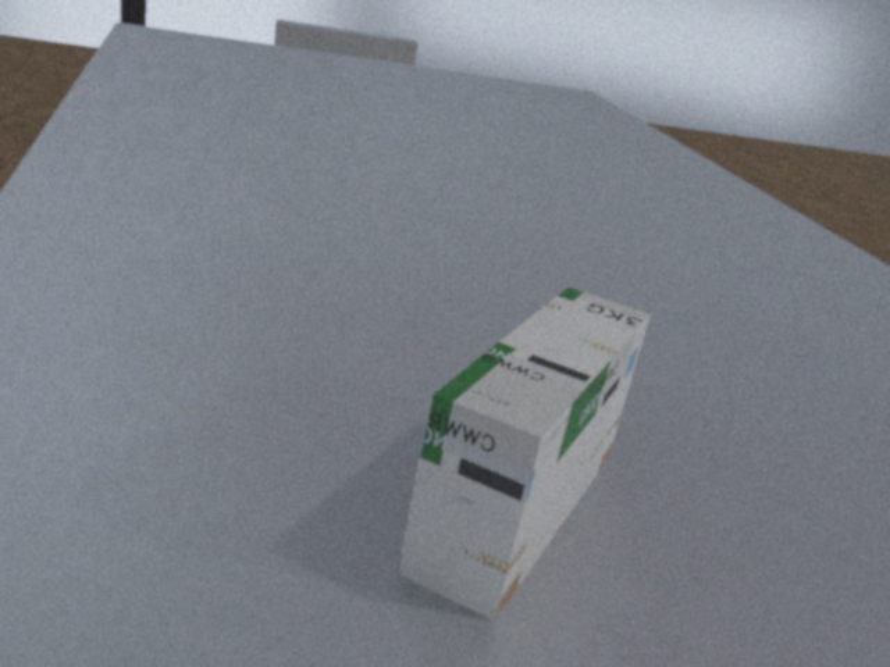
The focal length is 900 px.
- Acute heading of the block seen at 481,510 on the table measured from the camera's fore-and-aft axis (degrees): 22
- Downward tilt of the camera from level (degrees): 24
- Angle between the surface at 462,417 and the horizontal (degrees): 90
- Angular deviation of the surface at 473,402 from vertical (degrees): 88
